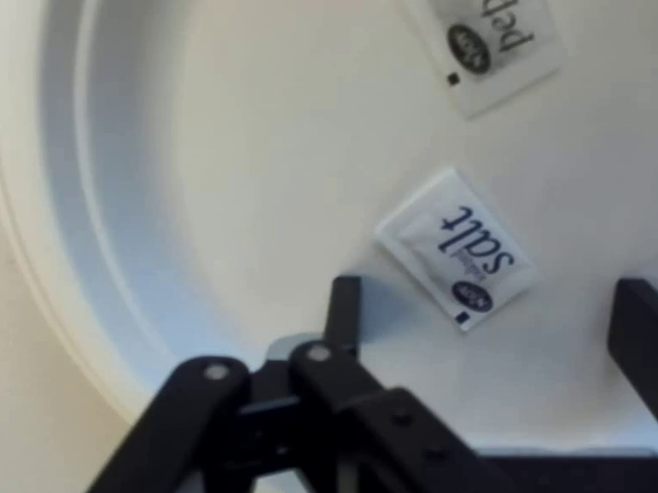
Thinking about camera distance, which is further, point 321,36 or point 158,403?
point 321,36

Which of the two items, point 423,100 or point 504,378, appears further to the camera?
point 504,378

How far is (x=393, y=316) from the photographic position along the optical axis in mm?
164

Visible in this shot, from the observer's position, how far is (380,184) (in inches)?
5.99

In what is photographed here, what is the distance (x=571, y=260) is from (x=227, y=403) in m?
0.095

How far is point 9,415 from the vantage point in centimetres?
18.1

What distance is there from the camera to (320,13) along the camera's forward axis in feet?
0.461

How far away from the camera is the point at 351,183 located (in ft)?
0.501

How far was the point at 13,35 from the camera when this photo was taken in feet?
0.462

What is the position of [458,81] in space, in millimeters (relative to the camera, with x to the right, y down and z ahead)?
(30, -38, 143)

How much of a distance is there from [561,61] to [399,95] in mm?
38

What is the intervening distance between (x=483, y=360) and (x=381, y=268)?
38 millimetres

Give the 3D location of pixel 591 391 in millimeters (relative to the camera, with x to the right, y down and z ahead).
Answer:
(72, 40, 167)

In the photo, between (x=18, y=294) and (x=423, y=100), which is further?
(x=18, y=294)

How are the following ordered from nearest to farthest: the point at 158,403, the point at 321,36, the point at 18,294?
1. the point at 158,403
2. the point at 321,36
3. the point at 18,294

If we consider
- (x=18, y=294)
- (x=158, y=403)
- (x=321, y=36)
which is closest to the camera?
(x=158, y=403)

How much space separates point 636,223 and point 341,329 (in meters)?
0.080

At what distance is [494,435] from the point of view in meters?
0.173

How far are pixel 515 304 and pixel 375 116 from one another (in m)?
0.061

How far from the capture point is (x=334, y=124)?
0.149 m

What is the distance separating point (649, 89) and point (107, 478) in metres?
0.136

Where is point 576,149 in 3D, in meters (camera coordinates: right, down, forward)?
(0.060, -0.023, 0.147)

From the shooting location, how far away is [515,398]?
169 mm
